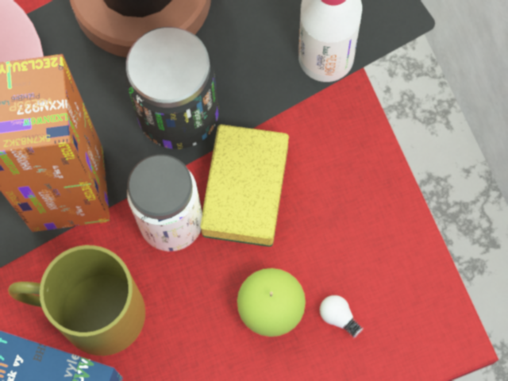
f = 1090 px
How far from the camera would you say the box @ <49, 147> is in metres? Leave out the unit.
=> 0.835
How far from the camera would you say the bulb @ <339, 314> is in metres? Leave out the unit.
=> 0.980
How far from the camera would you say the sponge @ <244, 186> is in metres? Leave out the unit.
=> 1.009
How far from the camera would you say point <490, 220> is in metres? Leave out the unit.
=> 1.810
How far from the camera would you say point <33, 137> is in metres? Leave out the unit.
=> 0.834
